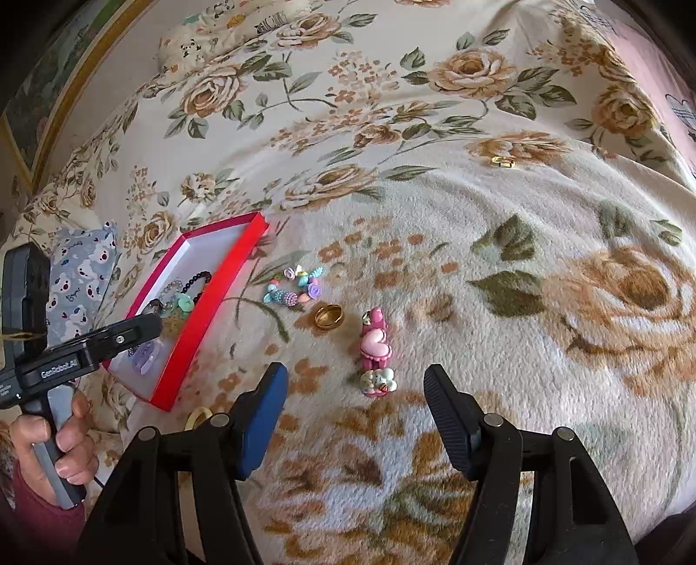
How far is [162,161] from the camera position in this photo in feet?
1.605

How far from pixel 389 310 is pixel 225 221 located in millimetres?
324

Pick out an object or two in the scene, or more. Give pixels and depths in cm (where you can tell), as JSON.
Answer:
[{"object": "gold ring", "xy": [329, 316]}, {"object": "pink hair clip", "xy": [376, 352], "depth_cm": 15.9}, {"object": "red box", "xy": [209, 304], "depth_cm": 27.0}, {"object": "blue bear-print pillow", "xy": [80, 270]}]

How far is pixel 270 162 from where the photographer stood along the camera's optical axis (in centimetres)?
50.9

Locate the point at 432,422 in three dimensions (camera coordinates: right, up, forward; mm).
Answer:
(41, -64, 124)

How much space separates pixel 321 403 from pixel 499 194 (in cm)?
23.6

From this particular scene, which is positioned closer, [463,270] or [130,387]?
[463,270]

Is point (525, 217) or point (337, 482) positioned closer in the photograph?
point (337, 482)

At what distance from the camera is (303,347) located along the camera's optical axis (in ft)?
0.645

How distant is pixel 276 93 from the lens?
1.434ft

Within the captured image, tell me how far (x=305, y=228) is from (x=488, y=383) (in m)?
0.253

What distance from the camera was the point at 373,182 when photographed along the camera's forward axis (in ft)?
1.013

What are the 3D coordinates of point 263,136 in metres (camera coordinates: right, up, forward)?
(-0.198, 0.356, 0.489)

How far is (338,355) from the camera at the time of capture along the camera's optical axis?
0.179 m

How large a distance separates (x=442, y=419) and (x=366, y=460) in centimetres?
5.9

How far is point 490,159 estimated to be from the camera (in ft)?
0.860

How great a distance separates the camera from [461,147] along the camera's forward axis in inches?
11.85

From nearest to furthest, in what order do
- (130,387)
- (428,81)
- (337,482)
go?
1. (337,482)
2. (130,387)
3. (428,81)
